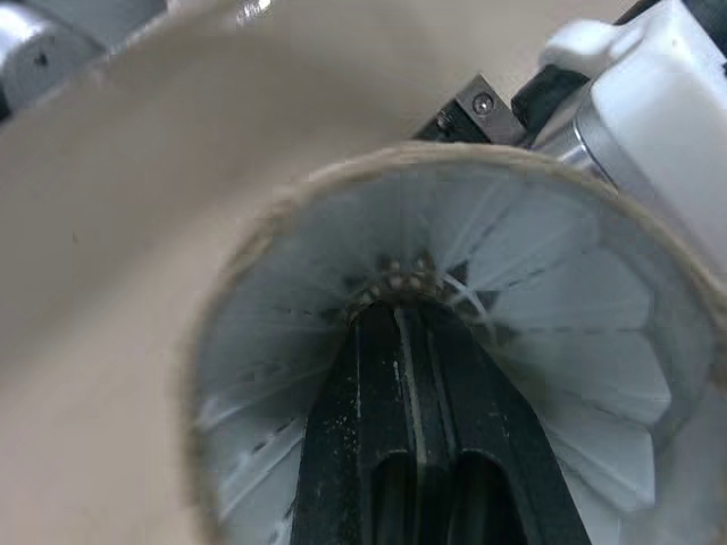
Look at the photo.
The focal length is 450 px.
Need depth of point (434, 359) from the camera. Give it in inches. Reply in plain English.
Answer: Measured from the camera, point (434, 359) is 2.8 inches away.
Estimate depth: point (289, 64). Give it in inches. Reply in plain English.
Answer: From where the picture was taken, point (289, 64) is about 8.1 inches away.
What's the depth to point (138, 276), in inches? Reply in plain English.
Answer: The camera is separated from point (138, 276) by 6.7 inches.
